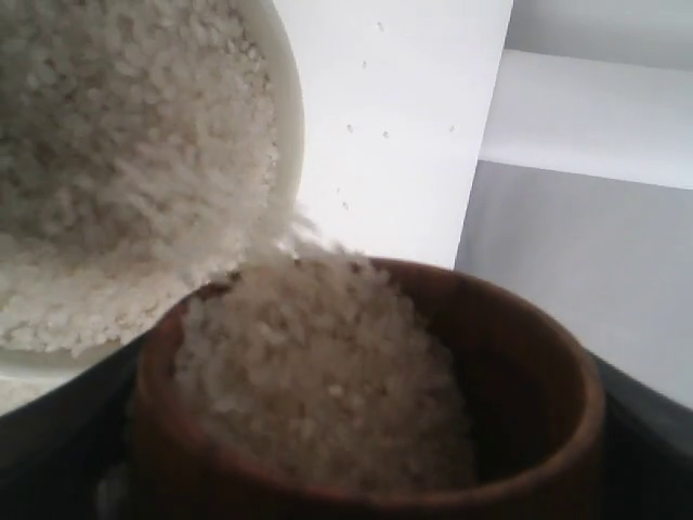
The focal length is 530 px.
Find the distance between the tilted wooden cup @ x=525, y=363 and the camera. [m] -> Approximately 0.106 m.
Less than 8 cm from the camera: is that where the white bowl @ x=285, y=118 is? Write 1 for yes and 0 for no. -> 0
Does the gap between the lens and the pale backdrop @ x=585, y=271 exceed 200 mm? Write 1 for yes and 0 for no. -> 1
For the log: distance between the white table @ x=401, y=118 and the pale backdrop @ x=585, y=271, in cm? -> I'd say 19.9 cm.
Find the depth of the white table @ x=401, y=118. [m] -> 0.314 m, roughly.
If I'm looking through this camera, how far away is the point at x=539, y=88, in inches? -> Depth: 14.9 in.
